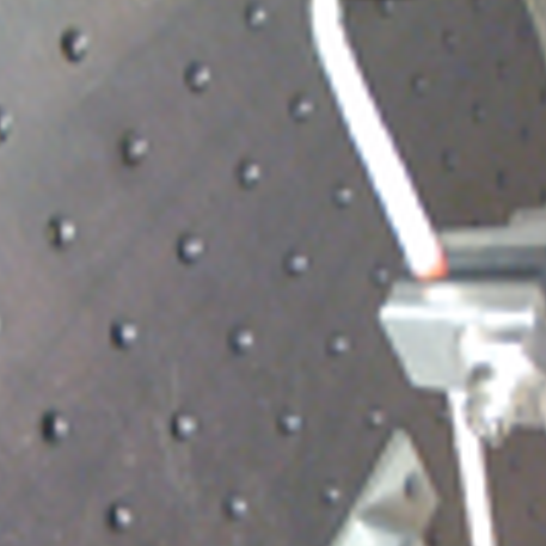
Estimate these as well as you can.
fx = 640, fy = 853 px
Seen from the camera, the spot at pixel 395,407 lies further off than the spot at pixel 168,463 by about 4.9 centimeters.
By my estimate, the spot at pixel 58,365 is 14.5 centimeters from the camera.
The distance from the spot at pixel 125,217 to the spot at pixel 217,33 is 4.7 centimeters.
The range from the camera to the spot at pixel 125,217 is 15.6 centimeters.
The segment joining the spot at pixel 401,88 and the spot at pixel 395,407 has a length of 8.2 centimeters.
